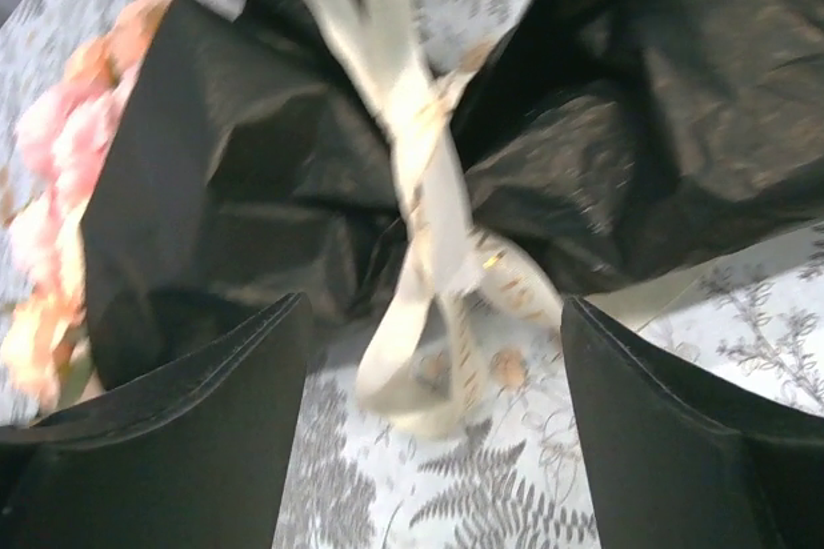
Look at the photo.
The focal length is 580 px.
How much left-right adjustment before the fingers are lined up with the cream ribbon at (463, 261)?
right by 0.008 m

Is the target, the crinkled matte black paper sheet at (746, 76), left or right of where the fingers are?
right

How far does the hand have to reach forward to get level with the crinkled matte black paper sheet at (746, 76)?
roughly 0.064 m

